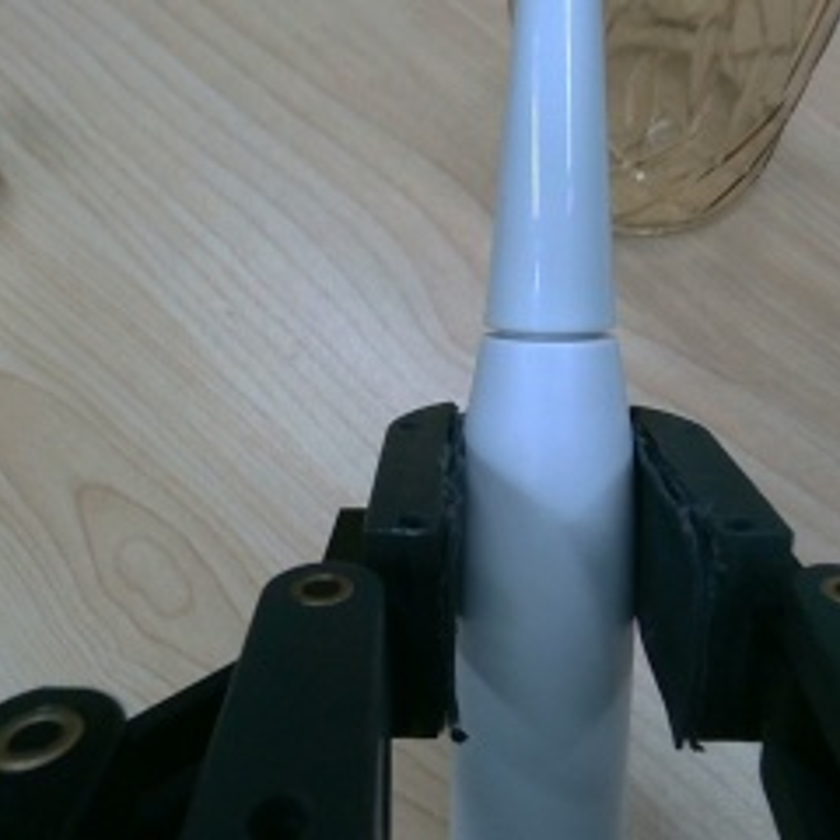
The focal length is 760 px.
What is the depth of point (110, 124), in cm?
23.6
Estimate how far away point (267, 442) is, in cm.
19.4
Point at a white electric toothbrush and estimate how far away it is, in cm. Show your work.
Location: (544, 579)
Endpoints: (467, 420), (628, 420)
Span in the image = 628 - 467 = 161 px
Physical span ≈ 2.0 cm
Distance = focal length * physical span / span in the image = 760 * 2.0 / 161 = 9.4 cm
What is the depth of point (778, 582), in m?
0.074
